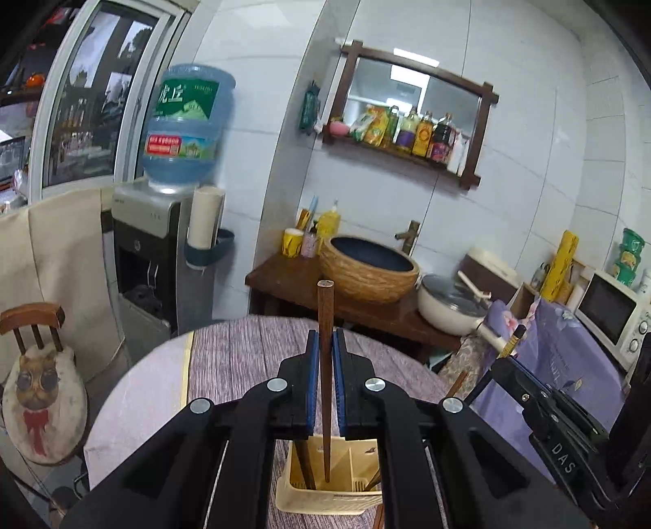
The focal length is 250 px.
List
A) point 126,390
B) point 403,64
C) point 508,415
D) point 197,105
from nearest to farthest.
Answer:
point 126,390 < point 197,105 < point 508,415 < point 403,64

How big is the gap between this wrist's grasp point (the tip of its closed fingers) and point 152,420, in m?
0.372

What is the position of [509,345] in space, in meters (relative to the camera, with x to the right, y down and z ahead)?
(0.131, 0.052, 0.137)

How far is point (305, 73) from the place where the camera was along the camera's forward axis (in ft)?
2.119

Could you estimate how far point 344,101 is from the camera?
0.931 metres

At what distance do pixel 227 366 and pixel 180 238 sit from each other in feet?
1.325

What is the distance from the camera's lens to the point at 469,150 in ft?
2.897

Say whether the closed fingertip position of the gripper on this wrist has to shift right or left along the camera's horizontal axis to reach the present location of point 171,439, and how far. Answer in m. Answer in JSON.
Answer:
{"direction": "left", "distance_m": 0.045}

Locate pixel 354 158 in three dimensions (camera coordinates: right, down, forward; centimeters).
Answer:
(12.9, -51.7, 104.1)

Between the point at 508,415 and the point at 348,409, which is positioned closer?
the point at 348,409

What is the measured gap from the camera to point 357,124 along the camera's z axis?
91.2 centimetres

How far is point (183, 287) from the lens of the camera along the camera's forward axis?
2.373 feet

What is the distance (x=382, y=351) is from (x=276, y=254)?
633mm

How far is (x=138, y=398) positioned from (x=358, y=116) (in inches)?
48.91

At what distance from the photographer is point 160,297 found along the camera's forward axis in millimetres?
685

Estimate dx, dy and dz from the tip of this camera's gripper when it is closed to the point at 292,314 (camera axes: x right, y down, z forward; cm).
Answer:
(-11.6, 10.9, 72.8)

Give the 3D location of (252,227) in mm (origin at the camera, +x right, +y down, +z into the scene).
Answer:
(-255, -158, 824)

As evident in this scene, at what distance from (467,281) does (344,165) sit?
2.364 feet

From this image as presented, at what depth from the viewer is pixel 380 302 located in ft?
2.724

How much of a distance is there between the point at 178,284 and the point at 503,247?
4.604ft

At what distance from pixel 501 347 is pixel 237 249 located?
95.9cm

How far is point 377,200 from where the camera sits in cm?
108.5

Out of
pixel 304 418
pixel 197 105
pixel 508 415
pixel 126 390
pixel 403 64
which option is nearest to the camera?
pixel 304 418

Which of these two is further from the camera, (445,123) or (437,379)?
(445,123)

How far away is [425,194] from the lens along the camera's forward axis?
1031 millimetres

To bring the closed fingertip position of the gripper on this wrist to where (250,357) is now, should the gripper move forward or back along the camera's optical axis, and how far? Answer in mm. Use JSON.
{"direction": "forward", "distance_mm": 358}

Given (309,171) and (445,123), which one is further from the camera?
(309,171)
